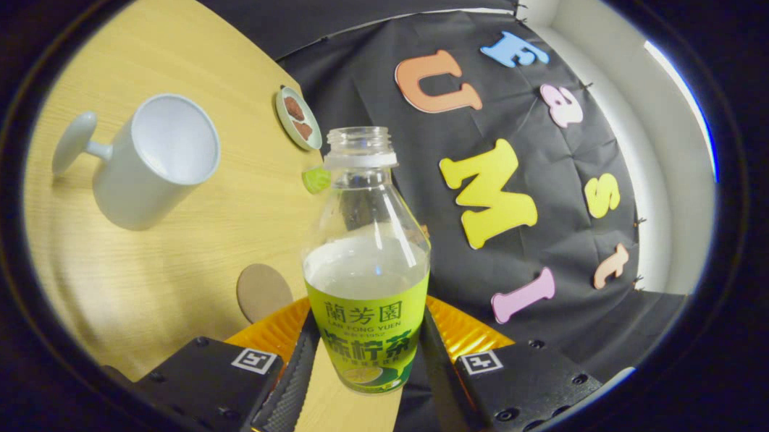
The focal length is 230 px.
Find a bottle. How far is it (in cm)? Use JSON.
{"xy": [367, 250], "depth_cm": 9.8}
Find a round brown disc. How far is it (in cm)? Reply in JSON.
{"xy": [264, 292], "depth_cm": 28.6}
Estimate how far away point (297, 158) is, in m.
0.579
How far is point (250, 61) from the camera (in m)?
0.459
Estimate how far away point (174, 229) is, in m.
0.181
